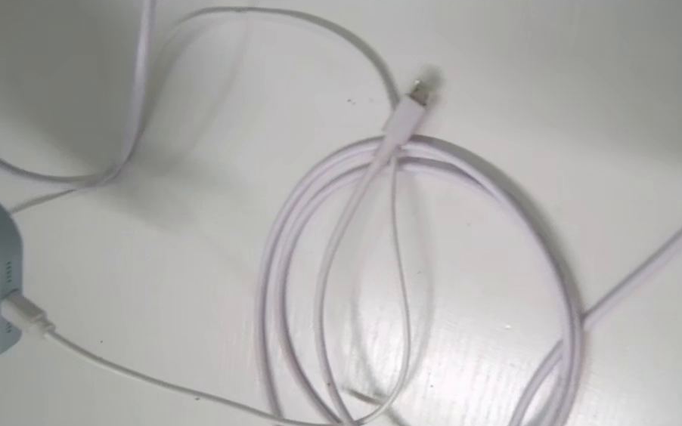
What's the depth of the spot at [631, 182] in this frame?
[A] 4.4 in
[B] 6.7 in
[B]
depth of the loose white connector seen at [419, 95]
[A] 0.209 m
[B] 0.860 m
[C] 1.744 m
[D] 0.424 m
[A]
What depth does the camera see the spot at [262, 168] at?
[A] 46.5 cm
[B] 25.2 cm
[B]
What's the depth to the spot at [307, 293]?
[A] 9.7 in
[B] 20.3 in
[A]
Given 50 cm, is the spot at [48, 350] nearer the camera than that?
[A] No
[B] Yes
[B]
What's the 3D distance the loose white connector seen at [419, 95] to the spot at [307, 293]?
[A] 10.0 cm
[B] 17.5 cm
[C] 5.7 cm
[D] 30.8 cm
[A]
